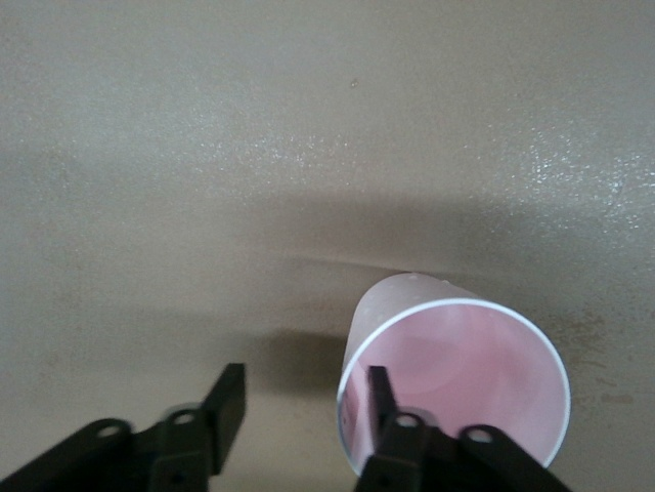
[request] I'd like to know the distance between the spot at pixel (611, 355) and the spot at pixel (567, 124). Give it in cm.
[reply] 12.5
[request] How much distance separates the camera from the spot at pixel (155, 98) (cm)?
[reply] 18.9
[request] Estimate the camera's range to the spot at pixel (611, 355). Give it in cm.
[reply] 21.2
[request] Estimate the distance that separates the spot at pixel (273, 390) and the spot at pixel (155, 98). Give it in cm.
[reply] 16.0
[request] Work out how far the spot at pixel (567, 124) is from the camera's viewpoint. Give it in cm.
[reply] 19.2
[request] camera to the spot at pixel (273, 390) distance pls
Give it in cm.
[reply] 21.6
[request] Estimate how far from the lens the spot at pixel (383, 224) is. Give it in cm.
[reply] 20.0
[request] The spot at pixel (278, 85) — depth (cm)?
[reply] 18.9
